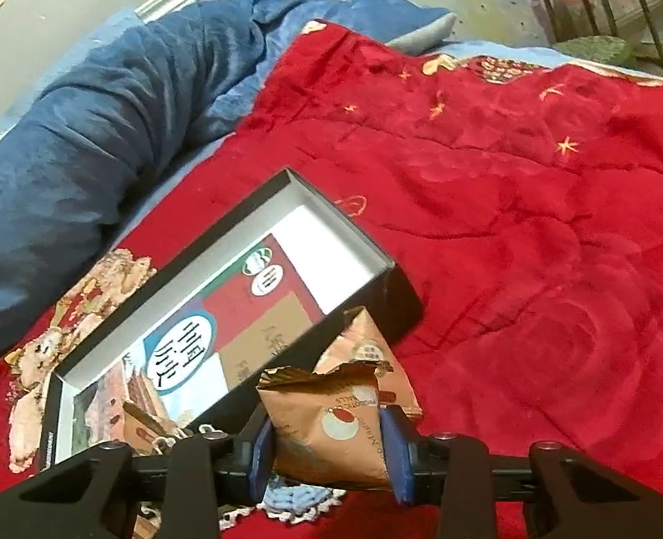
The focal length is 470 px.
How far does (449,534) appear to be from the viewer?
0.192 ft

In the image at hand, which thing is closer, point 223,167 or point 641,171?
point 641,171

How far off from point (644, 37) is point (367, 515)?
1777mm

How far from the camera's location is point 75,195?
0.698 metres

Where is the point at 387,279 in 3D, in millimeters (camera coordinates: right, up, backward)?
(29, -5, -246)

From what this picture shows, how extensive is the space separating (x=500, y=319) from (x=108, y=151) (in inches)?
28.25

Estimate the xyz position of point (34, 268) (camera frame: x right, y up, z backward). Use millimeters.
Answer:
(-489, 9, -668)

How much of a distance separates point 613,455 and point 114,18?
1.347 m

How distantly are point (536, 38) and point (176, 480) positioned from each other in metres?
1.675

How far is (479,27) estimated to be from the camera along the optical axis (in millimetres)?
1296

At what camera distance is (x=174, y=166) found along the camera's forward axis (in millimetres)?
880

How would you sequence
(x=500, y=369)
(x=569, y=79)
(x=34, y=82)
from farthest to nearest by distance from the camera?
(x=34, y=82) > (x=569, y=79) > (x=500, y=369)

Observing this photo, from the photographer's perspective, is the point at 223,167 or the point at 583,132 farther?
the point at 223,167

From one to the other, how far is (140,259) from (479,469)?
59.3 centimetres

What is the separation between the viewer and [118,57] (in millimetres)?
701

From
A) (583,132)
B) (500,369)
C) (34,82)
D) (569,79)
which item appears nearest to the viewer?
(500,369)

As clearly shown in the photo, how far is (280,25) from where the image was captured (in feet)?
2.746

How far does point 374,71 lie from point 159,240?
1.194 ft

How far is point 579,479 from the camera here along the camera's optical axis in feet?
0.241

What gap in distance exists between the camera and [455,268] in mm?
278

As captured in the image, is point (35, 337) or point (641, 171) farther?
point (35, 337)

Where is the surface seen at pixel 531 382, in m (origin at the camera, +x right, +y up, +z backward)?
(0.084, -0.047, -0.182)

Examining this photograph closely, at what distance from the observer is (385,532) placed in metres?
0.182
